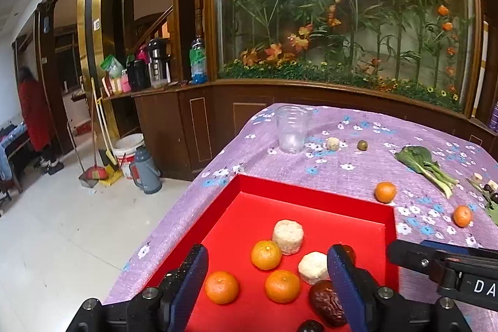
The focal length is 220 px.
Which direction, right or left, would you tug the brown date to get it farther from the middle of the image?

right

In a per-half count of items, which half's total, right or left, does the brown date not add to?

left

